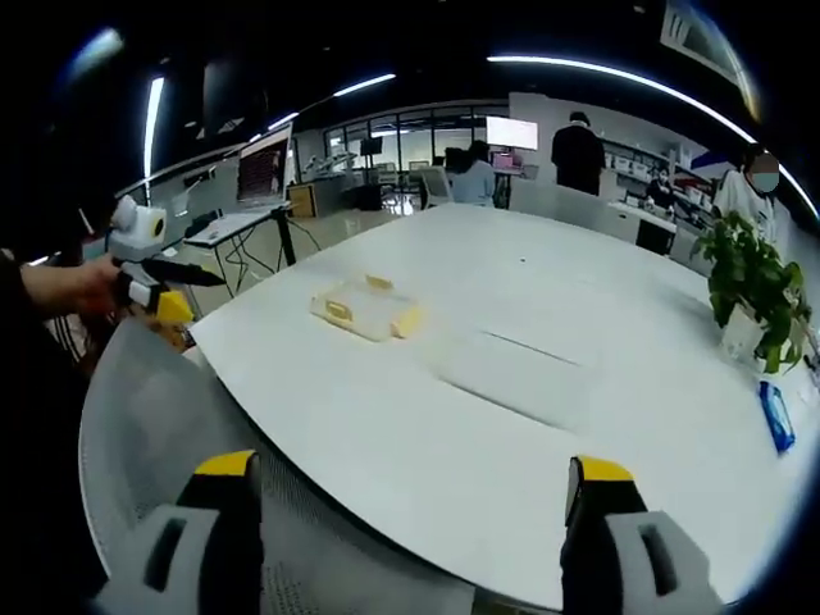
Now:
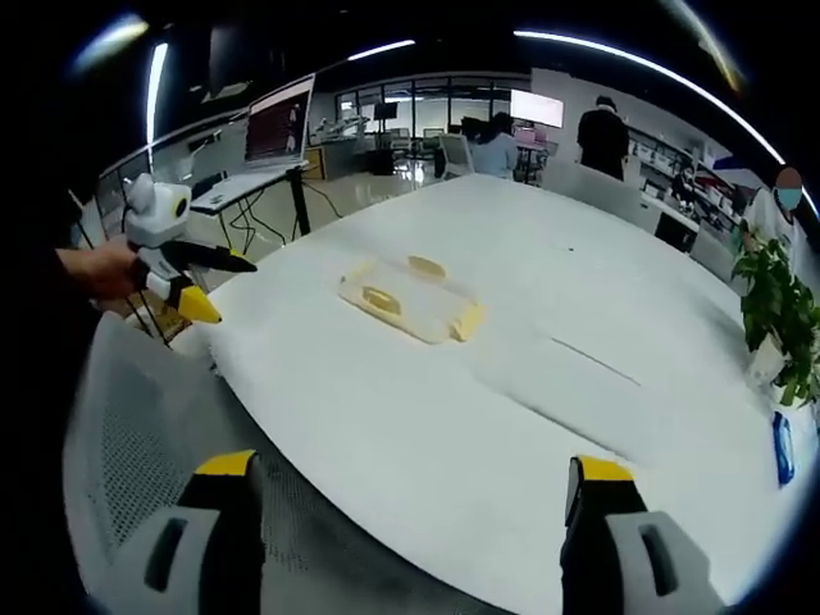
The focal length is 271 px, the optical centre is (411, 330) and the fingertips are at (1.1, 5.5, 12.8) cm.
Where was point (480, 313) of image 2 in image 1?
[420, 315]
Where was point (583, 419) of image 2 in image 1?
[519, 398]
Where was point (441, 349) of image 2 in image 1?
[385, 346]
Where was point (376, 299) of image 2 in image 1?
[335, 310]
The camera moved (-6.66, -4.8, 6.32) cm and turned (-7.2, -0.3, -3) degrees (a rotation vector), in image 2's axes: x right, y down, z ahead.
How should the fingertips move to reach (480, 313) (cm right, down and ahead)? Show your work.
Same point in image 1: (420, 315)
Lens distortion: small
With the camera's turn undone = (420, 315) rotated by (7.2, 0.3, 3) degrees = (423, 281)
Shift in x = 423 - 480 = -57 px
Pixels from centre = 423 - 411 = 12 px
Depth = (focal length * move right - pixels from centre * move ahead) / shift = (271 * (-6.66) - 12 * 6.32) / (-57) = (-1804.86 - 75.84) / (-57) = -1880.7 / (-57) = 33.0 cm
Right of the camera ~ 8.6 cm
Down from the camera ~ -2.1 cm
Offset = (right, down, depth) - fingertips = (8.6, -2.1, 33.0) - (1.1, 5.5, 12.8) = (7.5, -7.6, 20.2) cm
Between the fingers? no
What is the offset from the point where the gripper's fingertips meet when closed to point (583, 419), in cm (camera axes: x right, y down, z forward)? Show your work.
Same point in image 1: (519, 398)
Lens distortion: too large to triangulate
Depth by eye ~ 22.3 cm
Right of the camera ~ 17.4 cm
Down from the camera ~ 9.0 cm
Offset = (right, down, depth) - fingertips = (17.4, 9.0, 22.3) - (1.1, 5.5, 12.8) = (16.3, 3.5, 9.5) cm
Between the fingers? no
